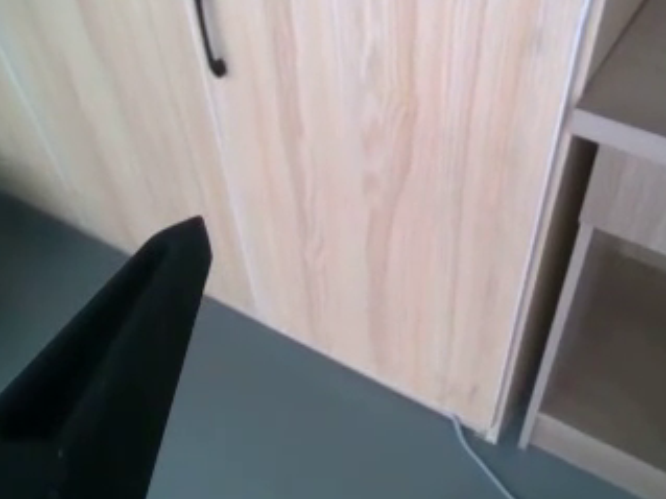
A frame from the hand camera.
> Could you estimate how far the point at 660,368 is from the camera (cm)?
around 99.7 cm
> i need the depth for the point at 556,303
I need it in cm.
around 86.4 cm
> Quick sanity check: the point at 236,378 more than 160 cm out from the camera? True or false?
false
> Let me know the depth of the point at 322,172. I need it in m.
around 0.816 m
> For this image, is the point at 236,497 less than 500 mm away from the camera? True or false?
false
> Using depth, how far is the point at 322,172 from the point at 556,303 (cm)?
around 34.5 cm
